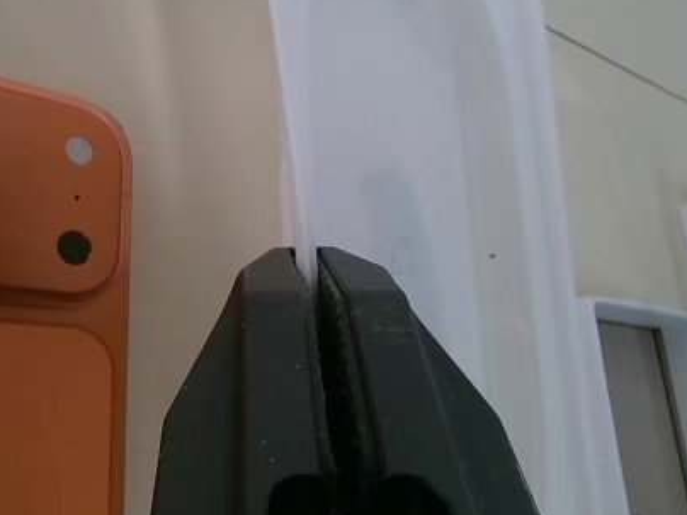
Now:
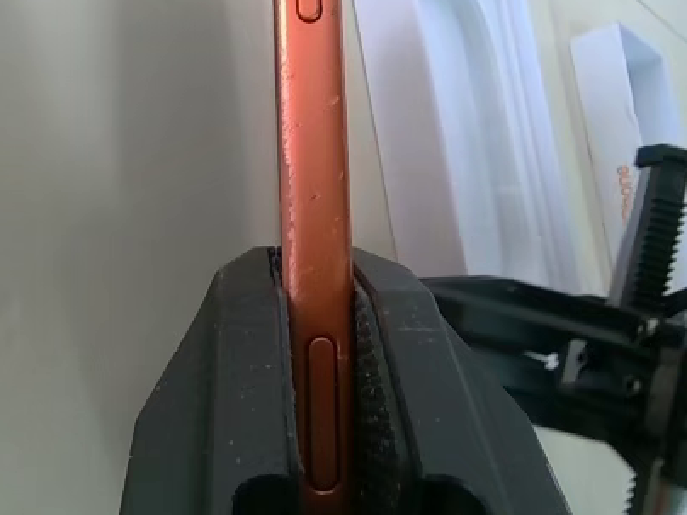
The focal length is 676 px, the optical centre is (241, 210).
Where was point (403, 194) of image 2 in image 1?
hidden
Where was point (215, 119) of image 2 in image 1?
hidden
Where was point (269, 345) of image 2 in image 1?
on the gripper
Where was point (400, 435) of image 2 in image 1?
on the gripper
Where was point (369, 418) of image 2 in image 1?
on the gripper
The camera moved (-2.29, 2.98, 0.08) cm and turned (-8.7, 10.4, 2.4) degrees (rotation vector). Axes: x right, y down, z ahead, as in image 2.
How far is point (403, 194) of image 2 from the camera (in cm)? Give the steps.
In image 1: hidden, so can't triangulate
Depth by eye ≈ 20.4 cm
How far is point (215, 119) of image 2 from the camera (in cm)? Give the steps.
In image 1: hidden, so can't triangulate
Depth by eye ≈ 15.4 cm
